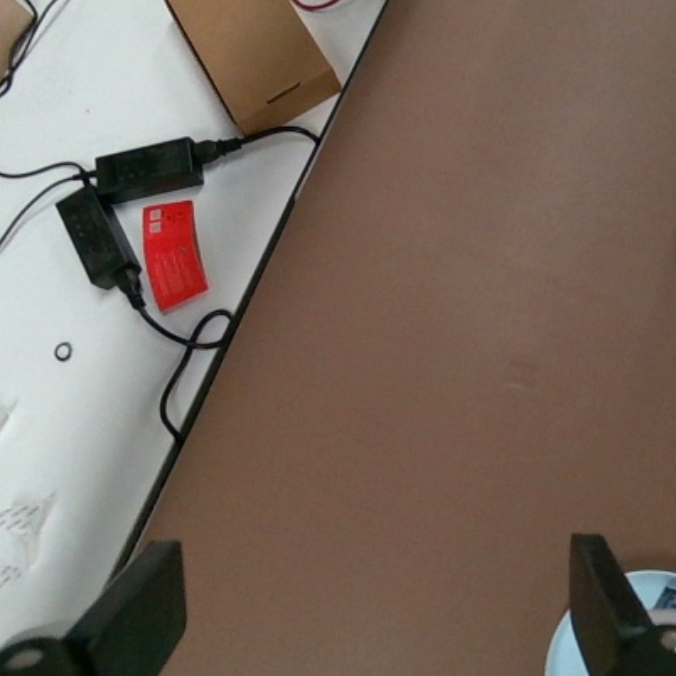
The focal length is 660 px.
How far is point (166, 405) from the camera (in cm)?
61.9
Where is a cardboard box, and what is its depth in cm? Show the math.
Location: (250, 41)
Endpoints: (203, 68), (297, 12)
Size in pixels = √((297 − 203)² + (68 − 12)²) = 109 px
True size ≈ 10.9 cm
Distance from the camera = focal length × true size ÷ size in pixels = 660 × 10.9 ÷ 109 = 66.0 cm
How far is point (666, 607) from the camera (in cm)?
53.6
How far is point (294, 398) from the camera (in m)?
0.631
